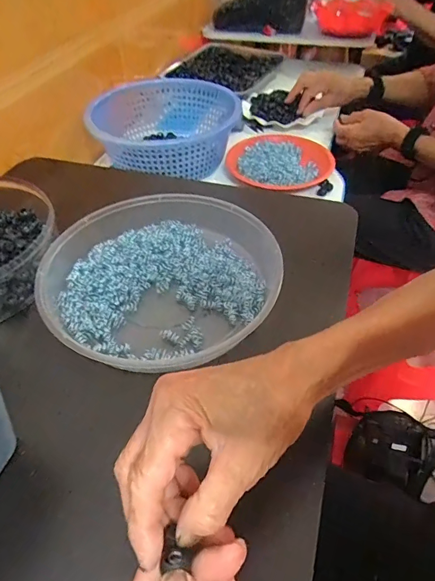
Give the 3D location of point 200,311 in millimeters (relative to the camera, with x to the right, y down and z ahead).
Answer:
(-17, 21, 401)

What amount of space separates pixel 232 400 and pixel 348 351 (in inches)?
2.97

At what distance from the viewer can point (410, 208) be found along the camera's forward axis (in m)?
0.79

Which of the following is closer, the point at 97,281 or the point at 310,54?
the point at 97,281

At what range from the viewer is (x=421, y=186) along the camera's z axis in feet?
2.52

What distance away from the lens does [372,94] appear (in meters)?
0.95

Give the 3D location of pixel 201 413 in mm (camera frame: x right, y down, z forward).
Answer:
(-8, 63, 211)

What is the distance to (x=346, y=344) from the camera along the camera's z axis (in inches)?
9.37

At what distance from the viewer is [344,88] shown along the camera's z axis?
0.94 meters

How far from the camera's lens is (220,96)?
2.715ft

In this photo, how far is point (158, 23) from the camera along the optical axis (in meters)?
1.37

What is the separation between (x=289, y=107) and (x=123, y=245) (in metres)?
0.67

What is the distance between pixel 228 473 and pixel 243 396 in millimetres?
39

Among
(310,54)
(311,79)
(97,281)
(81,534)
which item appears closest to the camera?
(81,534)

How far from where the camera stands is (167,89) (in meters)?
0.87

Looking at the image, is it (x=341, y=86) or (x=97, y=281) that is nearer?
(x=97, y=281)

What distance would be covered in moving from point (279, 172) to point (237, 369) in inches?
22.43

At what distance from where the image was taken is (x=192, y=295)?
0.41 m

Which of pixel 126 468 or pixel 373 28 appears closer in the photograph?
pixel 126 468

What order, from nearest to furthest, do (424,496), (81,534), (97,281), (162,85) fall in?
(81,534) < (97,281) < (424,496) < (162,85)

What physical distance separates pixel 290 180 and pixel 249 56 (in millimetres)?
714

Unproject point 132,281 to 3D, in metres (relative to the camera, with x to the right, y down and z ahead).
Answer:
(-0.087, -0.010, 0.423)

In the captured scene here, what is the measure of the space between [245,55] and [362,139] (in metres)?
0.62
